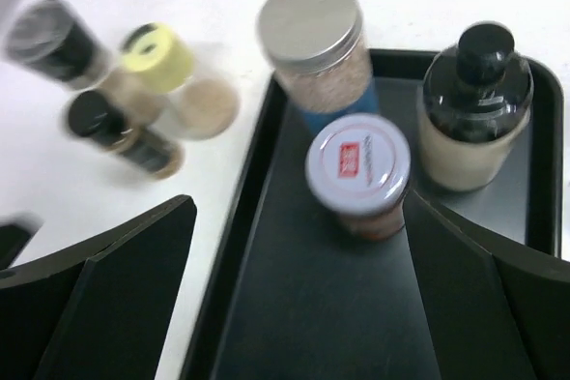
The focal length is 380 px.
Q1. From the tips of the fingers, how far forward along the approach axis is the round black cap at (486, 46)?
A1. Roughly 7.2 cm.

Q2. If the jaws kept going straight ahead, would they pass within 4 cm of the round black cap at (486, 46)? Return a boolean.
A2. False

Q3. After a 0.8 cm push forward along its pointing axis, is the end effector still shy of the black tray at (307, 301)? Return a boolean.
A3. True

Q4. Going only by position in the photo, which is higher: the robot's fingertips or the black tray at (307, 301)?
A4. The robot's fingertips.

